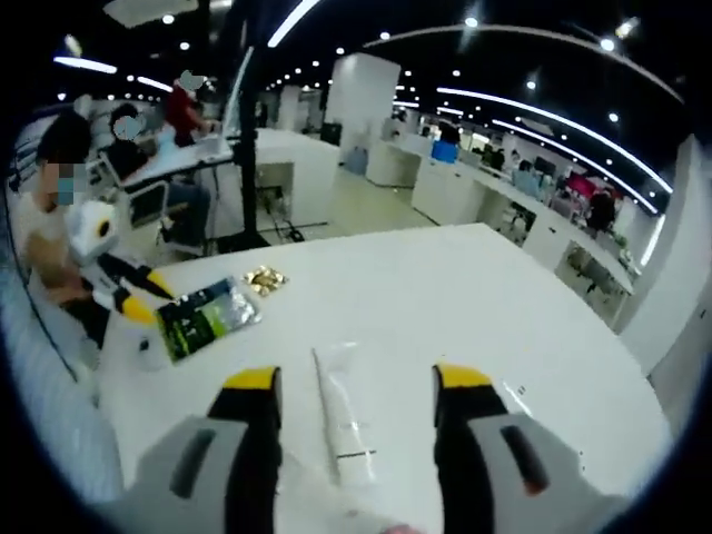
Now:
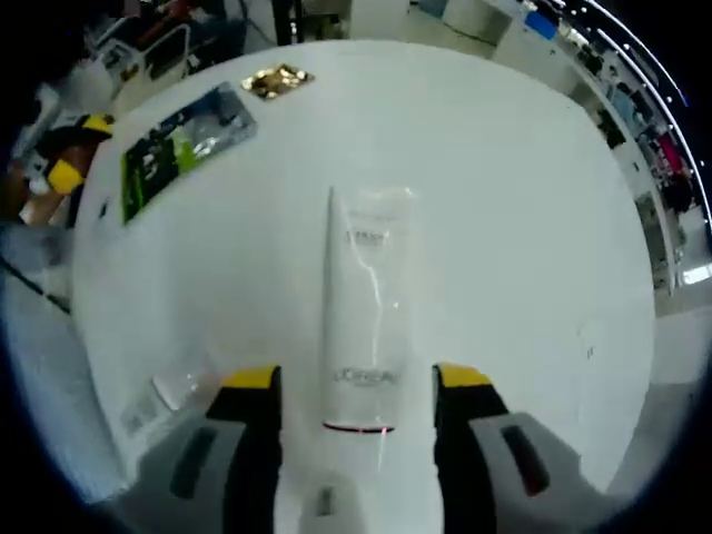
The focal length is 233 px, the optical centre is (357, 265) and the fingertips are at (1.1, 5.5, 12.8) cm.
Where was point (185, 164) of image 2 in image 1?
[218, 332]
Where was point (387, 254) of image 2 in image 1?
[350, 375]
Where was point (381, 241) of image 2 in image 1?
[345, 368]
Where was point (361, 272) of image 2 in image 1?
[335, 387]
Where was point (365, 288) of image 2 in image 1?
[341, 393]
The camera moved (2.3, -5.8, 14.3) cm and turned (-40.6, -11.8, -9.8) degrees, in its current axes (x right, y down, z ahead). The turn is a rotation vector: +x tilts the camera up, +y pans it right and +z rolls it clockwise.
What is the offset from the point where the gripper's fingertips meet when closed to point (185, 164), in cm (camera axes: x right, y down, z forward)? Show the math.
Match in image 1: (218, 332)
Lens distortion: too large to triangulate
Estimated depth: about 15.0 cm
Right of the camera: about -15.3 cm
Down from the camera: about -9.0 cm
Offset = (right, down, depth) - fingertips = (-15.3, -9.0, 15.0) - (1.1, 5.5, 12.8) = (-16.4, -14.5, 2.2) cm
Between the fingers? no
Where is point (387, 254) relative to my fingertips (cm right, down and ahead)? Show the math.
Match in image 1: (350, 375)
Lens distortion: too large to triangulate
Estimated depth: about 15.4 cm
Right of the camera = (x - centre x) * depth / focal length = (387 - 357) * 15.4 / 233 = 2.0 cm
Down from the camera = (y - centre y) * depth / focal length = (254 - 265) * 15.4 / 233 = -0.7 cm
Offset = (right, down, depth) - fingertips = (2.0, -0.7, 15.4) - (1.1, 5.5, 12.8) = (0.9, -6.2, 2.6) cm
Between the fingers? no
